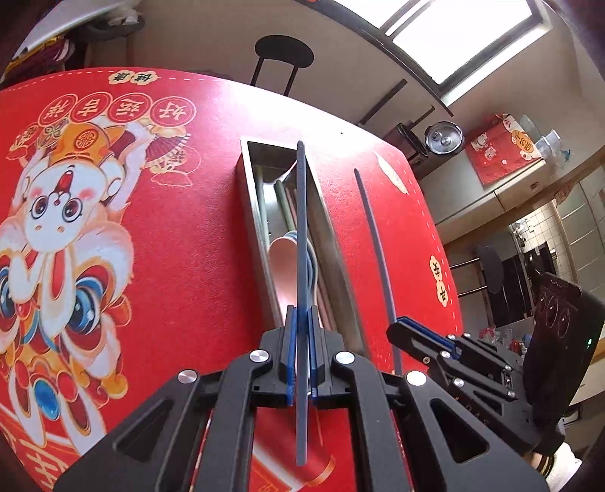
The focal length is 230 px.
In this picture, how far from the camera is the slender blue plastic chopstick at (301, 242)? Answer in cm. 14 cm
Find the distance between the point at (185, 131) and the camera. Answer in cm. 25 cm
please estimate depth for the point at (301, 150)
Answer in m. 0.17 m
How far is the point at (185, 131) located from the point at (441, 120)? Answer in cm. 171 cm
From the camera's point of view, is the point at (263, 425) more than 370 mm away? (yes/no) No
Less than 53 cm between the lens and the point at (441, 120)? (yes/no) No
